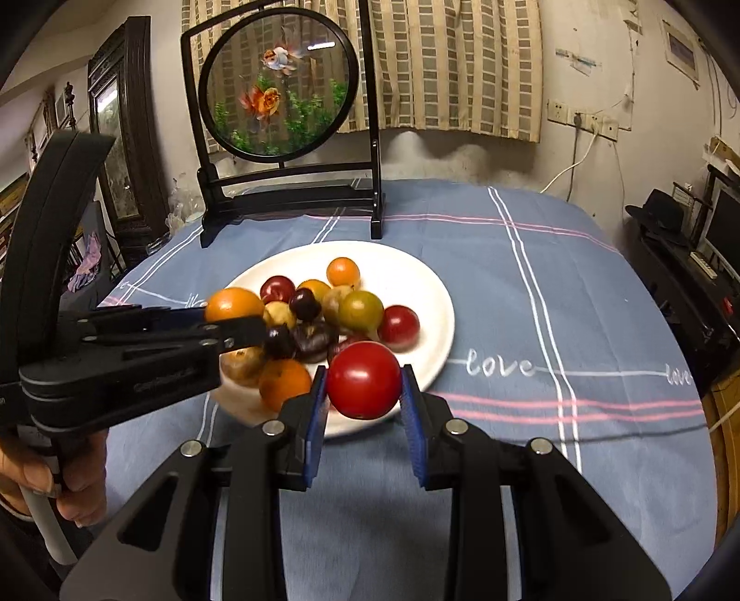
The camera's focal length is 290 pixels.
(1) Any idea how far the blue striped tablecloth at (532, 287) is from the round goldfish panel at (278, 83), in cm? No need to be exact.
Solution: roughly 49 cm
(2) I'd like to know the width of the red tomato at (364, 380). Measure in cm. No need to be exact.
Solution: Something like 3 cm.
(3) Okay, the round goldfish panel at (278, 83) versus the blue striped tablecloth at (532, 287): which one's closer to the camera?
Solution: Should be the blue striped tablecloth.
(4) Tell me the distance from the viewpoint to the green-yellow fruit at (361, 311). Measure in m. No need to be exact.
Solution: The green-yellow fruit at (361, 311) sits about 0.23 m away.
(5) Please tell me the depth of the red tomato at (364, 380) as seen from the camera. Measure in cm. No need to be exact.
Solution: About 10 cm.
